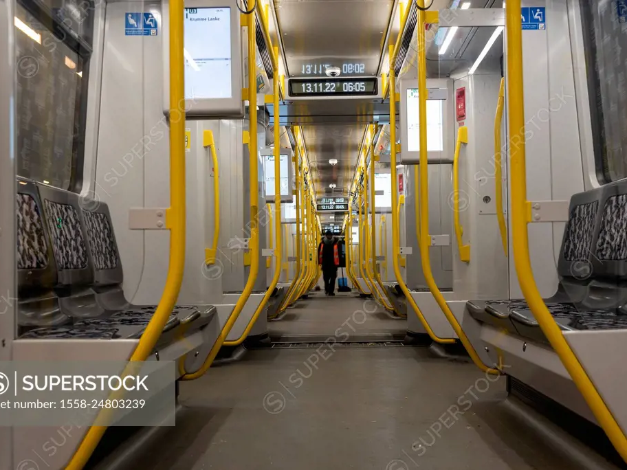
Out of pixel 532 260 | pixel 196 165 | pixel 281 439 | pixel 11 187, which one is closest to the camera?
pixel 11 187

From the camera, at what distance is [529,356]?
7.23 ft

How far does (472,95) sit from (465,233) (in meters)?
1.16

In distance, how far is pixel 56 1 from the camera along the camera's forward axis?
2.80 meters

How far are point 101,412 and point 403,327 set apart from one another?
17.1 feet

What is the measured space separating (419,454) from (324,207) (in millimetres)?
15977

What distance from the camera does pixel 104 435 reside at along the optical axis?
227cm

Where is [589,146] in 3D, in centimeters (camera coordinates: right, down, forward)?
(167, -54, 316)

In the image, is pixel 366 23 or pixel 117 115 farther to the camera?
pixel 366 23

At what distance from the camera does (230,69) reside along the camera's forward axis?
2.87 m

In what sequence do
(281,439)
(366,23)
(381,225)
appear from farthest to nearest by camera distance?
(381,225) → (366,23) → (281,439)

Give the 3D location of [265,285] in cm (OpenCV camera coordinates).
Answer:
(-52, 54, 569)

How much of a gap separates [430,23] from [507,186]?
4.07 ft

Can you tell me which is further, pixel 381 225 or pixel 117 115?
pixel 381 225

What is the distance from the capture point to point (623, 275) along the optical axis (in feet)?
8.19

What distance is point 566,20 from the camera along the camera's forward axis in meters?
3.25

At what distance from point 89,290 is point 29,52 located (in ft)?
3.82

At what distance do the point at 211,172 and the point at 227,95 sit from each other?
1413 millimetres

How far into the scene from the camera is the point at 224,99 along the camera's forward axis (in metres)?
2.85

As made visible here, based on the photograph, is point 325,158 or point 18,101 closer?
point 18,101

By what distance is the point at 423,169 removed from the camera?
3.17m

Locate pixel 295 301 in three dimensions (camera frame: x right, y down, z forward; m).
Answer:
(-0.37, 1.36, 10.74)

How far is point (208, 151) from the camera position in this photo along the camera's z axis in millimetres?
4184
